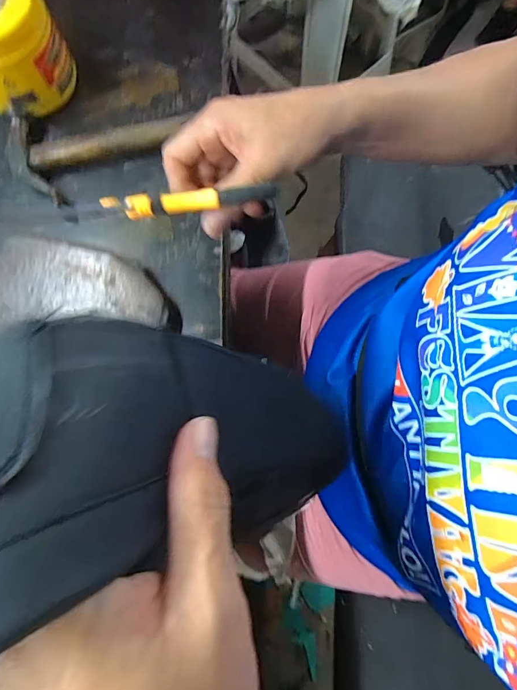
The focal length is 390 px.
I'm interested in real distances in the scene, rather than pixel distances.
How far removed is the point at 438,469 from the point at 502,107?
26.1 centimetres

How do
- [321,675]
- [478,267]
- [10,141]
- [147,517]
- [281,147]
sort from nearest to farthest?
[147,517] < [478,267] < [281,147] < [10,141] < [321,675]

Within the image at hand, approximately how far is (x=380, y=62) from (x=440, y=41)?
42.1 centimetres

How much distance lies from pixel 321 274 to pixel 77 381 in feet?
1.378

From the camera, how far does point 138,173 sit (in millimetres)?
392

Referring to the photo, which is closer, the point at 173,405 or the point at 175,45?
the point at 173,405

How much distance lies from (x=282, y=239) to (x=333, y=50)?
0.513 m

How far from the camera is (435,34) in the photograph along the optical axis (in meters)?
1.223

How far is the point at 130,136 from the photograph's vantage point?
1.196ft

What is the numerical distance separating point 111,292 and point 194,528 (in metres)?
0.263

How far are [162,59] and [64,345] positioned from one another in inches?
16.63

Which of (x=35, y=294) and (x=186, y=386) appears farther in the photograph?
(x=35, y=294)

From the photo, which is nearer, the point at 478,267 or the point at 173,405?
the point at 173,405

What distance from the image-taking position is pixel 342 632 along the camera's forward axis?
51.5 centimetres

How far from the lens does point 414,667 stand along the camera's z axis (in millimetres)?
485

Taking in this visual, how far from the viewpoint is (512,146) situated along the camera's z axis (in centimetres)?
30.5

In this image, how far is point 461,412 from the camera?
20.6 cm

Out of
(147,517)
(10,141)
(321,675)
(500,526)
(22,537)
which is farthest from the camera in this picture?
(321,675)

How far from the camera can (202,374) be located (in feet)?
0.567

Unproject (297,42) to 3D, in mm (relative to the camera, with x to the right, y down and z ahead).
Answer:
(134, -1022, 1276)

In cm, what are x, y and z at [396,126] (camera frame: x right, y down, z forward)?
(10.1, -16.0, 27.7)

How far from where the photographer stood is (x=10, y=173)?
38.1 cm

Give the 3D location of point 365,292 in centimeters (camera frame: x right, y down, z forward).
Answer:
(11.4, -5.7, 40.8)
